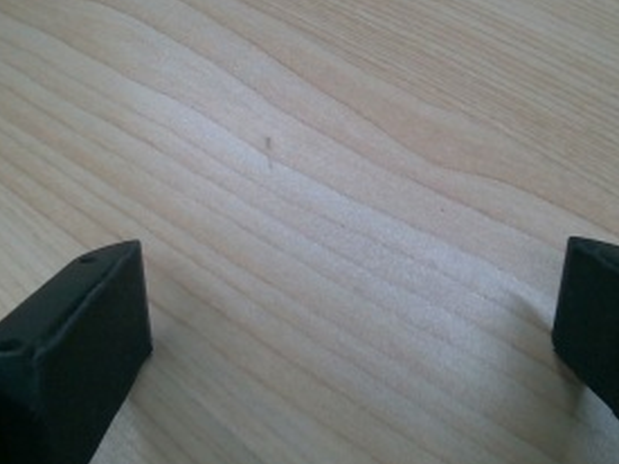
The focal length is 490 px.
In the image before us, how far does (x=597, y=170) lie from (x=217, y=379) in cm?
10.4

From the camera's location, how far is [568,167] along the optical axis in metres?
0.122

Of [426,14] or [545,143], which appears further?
[426,14]

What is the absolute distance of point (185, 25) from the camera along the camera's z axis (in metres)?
0.147

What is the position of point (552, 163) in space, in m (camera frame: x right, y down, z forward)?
(0.061, -0.017, 0.123)

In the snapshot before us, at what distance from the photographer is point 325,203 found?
11.7cm

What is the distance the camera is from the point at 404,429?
0.094 m

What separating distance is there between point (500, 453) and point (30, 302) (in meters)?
0.084

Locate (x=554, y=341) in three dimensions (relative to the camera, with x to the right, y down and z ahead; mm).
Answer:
(50, 22, 100)

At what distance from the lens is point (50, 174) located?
4.79 inches

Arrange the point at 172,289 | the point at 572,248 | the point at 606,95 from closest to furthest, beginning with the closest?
the point at 572,248
the point at 172,289
the point at 606,95

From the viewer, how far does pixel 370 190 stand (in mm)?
119

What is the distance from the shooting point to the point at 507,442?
93mm

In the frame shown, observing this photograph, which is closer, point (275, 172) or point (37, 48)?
point (275, 172)

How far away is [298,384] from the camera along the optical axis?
0.098 metres

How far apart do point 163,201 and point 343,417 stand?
0.064m

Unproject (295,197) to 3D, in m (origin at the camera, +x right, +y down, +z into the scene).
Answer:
(-0.003, -0.008, 0.118)

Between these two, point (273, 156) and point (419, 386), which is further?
point (273, 156)

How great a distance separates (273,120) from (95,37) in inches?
2.50

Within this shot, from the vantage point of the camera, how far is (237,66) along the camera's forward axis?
13.9 centimetres

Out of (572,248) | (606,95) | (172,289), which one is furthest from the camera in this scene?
(606,95)

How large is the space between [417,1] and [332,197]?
7.7 cm

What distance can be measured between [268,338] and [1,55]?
0.386ft
